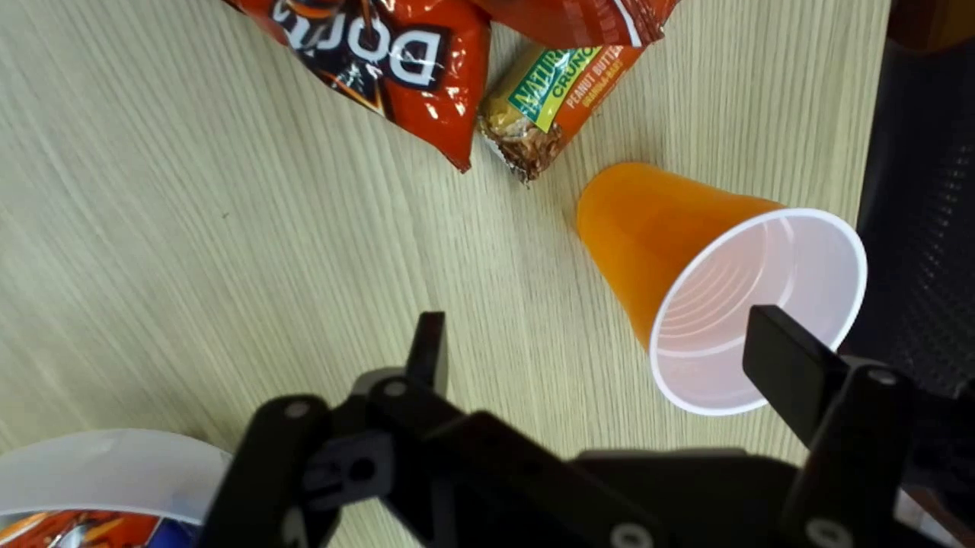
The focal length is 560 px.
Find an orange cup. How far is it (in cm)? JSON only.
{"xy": [705, 252], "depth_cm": 19.3}
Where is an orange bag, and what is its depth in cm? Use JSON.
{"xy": [394, 52], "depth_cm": 20.2}
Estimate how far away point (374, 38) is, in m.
0.197
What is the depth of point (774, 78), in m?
0.304
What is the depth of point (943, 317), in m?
0.579
